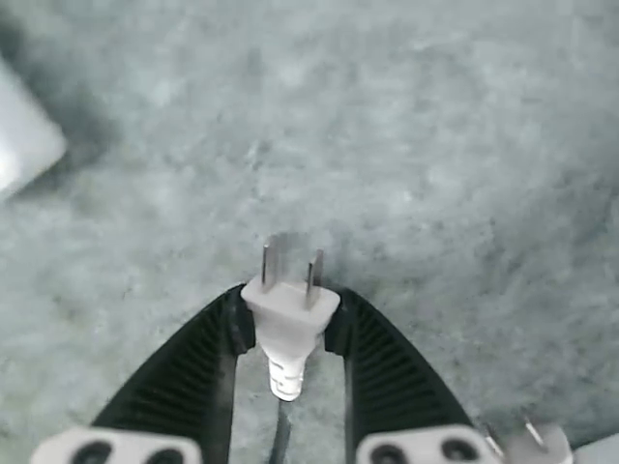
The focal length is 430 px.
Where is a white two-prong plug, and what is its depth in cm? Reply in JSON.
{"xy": [293, 311], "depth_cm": 11.2}
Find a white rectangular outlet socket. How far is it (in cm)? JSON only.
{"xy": [33, 144], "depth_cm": 9.7}
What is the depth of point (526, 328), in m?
0.122
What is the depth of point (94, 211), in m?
0.112
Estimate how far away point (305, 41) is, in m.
0.092
